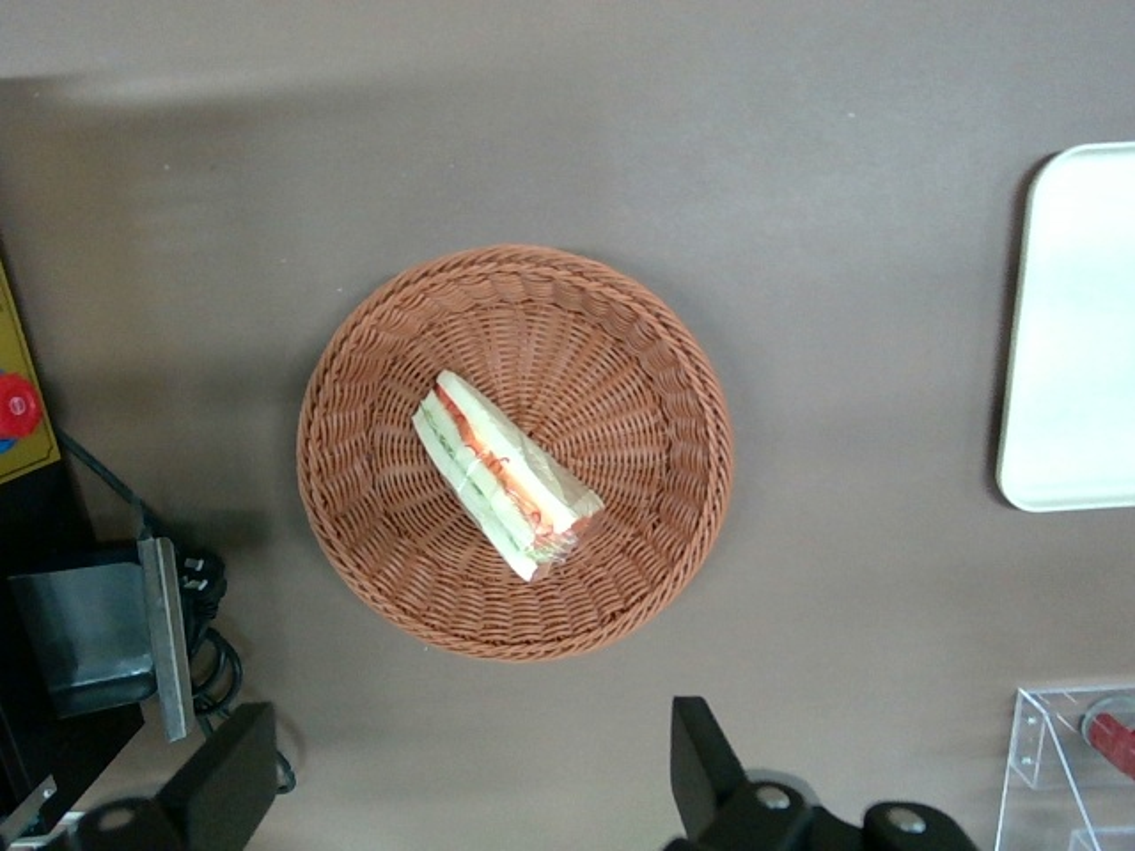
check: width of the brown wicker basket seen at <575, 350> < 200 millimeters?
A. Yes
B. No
B.
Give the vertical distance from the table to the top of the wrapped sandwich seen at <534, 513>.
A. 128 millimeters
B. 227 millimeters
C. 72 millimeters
A.
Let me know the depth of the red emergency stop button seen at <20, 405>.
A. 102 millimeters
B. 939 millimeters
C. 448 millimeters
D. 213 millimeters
C.
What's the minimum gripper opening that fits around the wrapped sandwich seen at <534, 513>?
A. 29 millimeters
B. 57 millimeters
B.
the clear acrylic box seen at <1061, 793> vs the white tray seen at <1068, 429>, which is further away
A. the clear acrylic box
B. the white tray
A.
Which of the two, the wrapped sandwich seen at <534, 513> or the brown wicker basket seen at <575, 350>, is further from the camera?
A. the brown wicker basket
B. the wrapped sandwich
A.
